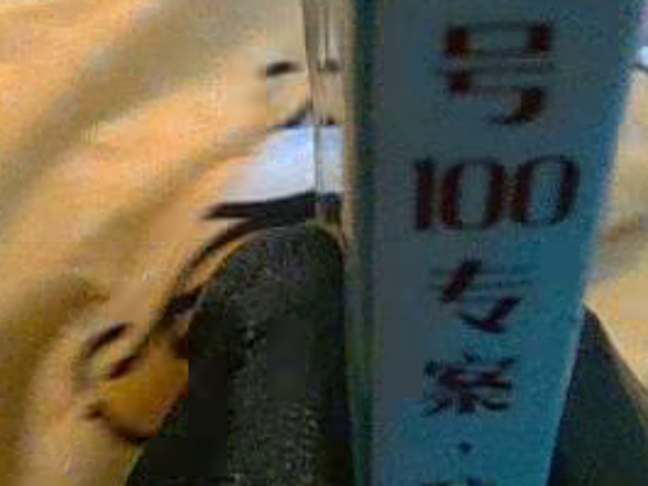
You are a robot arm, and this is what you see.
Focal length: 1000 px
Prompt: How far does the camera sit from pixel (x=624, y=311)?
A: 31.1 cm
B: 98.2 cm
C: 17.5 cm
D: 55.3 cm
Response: A

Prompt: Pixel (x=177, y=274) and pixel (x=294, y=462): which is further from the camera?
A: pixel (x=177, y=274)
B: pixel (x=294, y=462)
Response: A

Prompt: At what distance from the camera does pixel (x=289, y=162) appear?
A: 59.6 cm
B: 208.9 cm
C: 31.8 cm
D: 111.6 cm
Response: C

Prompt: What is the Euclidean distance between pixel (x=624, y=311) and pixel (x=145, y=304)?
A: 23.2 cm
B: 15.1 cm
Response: B

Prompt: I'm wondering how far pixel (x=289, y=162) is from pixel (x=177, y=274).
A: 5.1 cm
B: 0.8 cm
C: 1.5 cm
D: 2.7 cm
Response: A

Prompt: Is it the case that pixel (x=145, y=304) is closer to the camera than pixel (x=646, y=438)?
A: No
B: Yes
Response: A

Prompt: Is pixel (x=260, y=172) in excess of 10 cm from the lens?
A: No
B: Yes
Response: B

